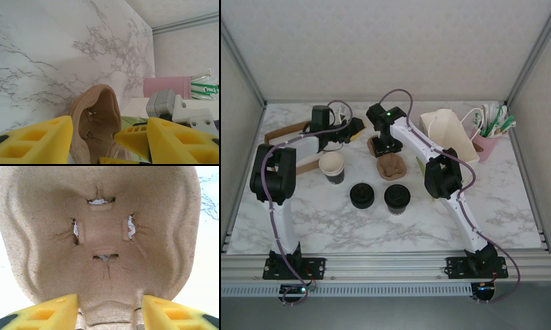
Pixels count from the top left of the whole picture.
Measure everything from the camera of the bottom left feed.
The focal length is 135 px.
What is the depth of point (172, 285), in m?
0.080
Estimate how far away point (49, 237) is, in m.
0.086
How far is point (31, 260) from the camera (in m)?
0.079
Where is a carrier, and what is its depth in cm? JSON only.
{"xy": [102, 234], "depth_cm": 11.3}
